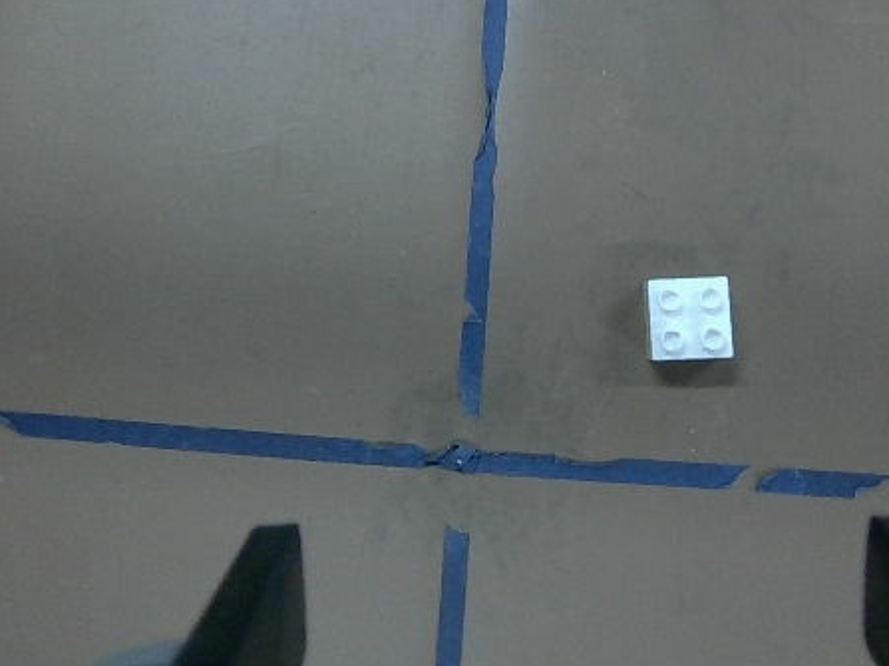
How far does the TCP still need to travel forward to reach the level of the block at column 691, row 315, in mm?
204 mm
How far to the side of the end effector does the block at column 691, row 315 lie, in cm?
Right 5.8 cm
